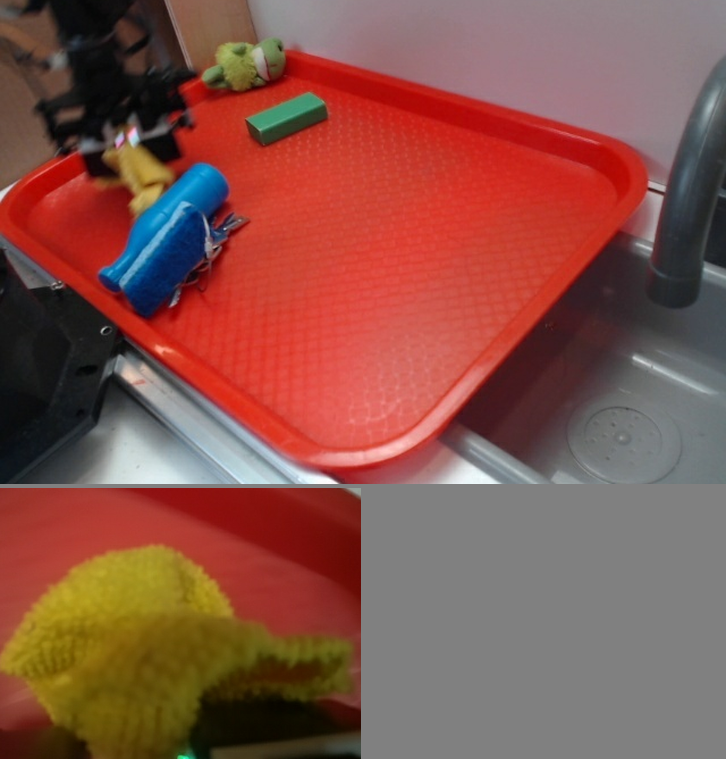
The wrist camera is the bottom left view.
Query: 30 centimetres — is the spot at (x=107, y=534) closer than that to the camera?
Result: yes
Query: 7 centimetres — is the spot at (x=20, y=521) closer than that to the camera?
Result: no
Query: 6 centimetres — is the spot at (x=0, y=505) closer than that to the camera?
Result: no
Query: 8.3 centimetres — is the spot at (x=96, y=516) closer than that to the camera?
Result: no
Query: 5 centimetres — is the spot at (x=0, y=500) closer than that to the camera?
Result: no
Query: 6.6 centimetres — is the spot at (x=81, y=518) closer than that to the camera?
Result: no
